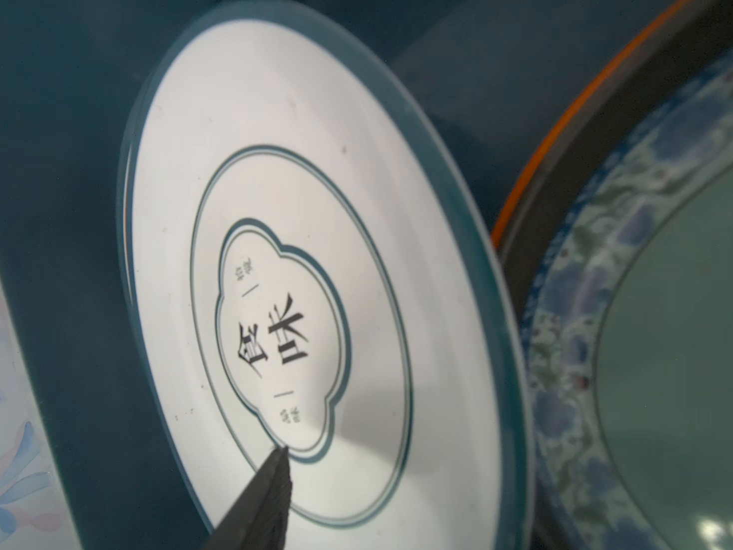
How far is point (5, 160) to point (610, 222)? Give it in cm. A rough figure will do. Say it as you would aloud.

Twenty-three centimetres

For point (626, 434) and point (5, 160), whose distance to the camera is larger?

Point (5, 160)

Of the two, point (19, 85) and point (88, 317), which one is farther back?

Point (88, 317)

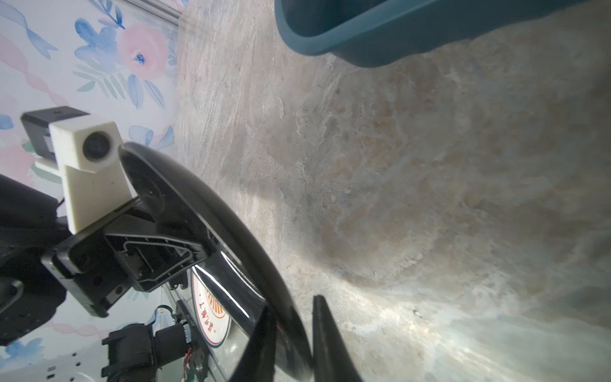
How far is point (536, 48) to point (539, 209)? Give it in cm. A rough figure will do. Say it as you would aloud.

Seven centimetres

For point (324, 264) and point (539, 209), whose distance to the camera is larger?

Point (324, 264)

Of the two, point (458, 150) and point (405, 89), which one is farther back?

Point (405, 89)

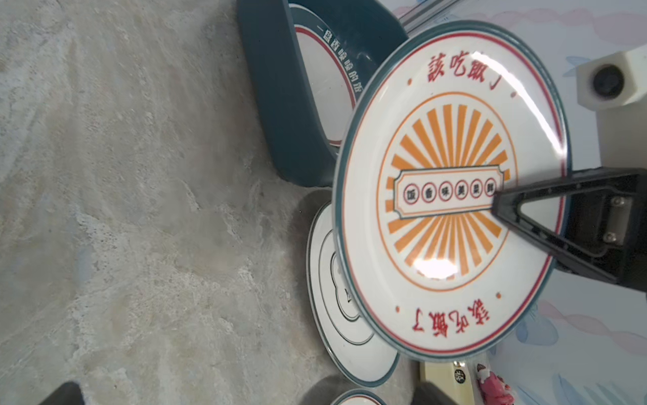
How far is point (38, 86) to point (359, 248)? Give it in cm. A rough figure will do. Say it as you would aloud.

Twenty centimetres

For point (502, 221) and point (128, 397), whose distance to the camera is larger?

Point (502, 221)

Of the two, point (383, 187) and point (218, 291), which one is farther back?

Point (218, 291)

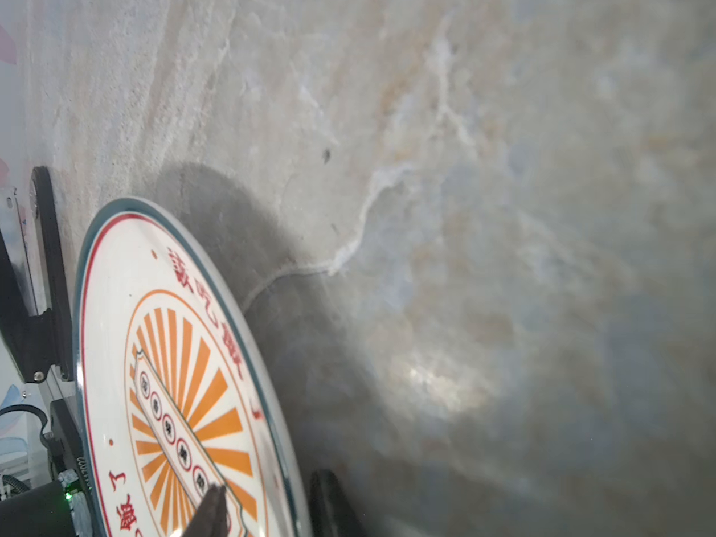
How far is point (280, 355) to point (466, 512)? Give it in cm. A rough figure will do. Say it as you would aloud.

Five centimetres

For point (280, 355) and point (466, 512), whose distance to the camera is larger?

Point (280, 355)

Of the two, point (372, 397) and point (117, 165), which one is farther back?

Point (117, 165)

